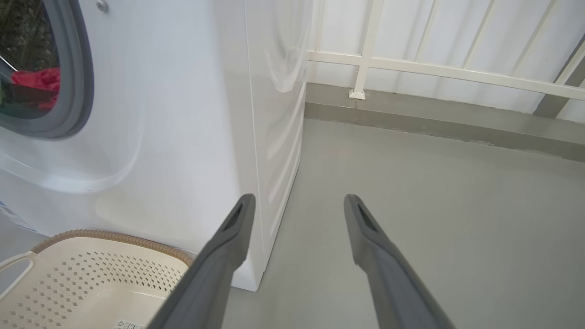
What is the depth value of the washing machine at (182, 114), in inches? Its depth is about 7.5 inches.
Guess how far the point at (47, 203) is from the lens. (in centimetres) Estimated at 36.1 centimetres.
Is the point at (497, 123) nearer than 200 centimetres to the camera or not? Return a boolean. true
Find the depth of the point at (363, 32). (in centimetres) Its depth is about 96.6 centimetres.
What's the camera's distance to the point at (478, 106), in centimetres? Somewhere near 106.8 centimetres.
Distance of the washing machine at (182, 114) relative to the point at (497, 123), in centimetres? It comes to 124.4 centimetres.
